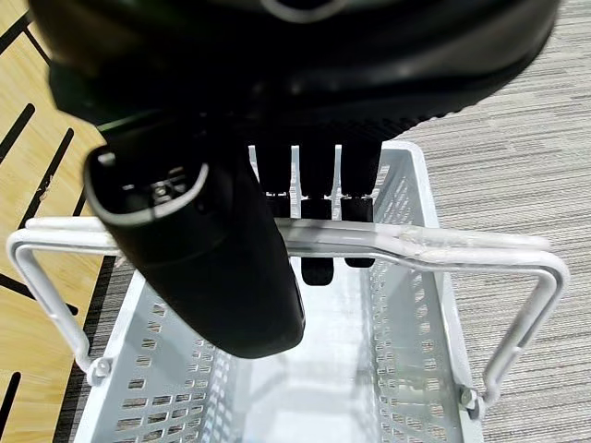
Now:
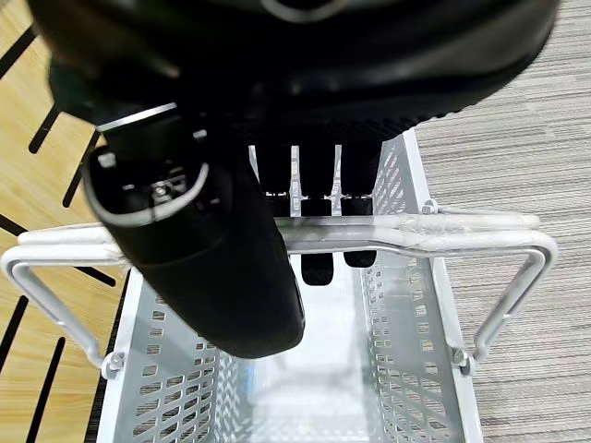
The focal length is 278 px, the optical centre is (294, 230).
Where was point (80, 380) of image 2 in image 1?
[34, 419]
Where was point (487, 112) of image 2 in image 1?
[451, 129]
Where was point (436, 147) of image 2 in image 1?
hidden
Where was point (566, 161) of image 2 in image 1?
[527, 176]
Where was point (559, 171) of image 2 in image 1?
[520, 185]
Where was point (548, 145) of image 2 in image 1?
[509, 160]
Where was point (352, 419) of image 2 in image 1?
out of view
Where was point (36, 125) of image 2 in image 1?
out of view
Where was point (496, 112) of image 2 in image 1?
[460, 129]
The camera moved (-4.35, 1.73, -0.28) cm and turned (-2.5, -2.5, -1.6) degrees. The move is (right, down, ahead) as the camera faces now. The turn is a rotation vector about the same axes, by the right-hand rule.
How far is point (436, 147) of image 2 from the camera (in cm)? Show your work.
In image 1: hidden, so can't triangulate
Estimated depth ≈ 81.3 cm
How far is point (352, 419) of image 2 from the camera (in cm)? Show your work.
In image 1: out of view, so can't triangulate
Estimated depth ≈ 33.8 cm
